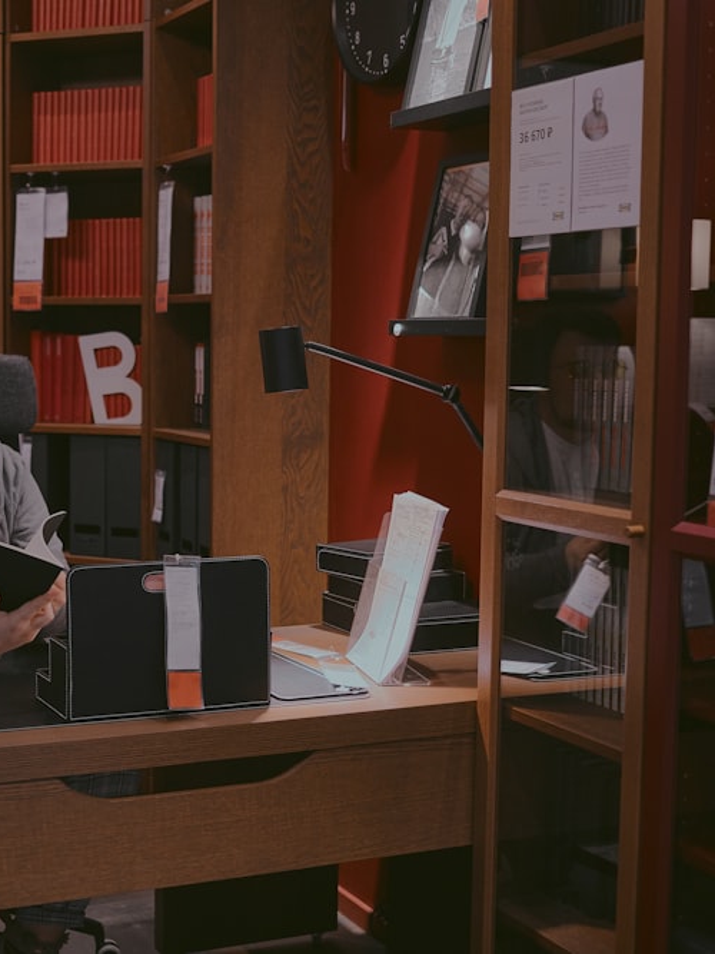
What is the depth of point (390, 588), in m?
2.459
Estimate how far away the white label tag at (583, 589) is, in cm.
206.2
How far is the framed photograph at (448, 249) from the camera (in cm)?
274.2
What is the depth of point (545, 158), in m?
2.111
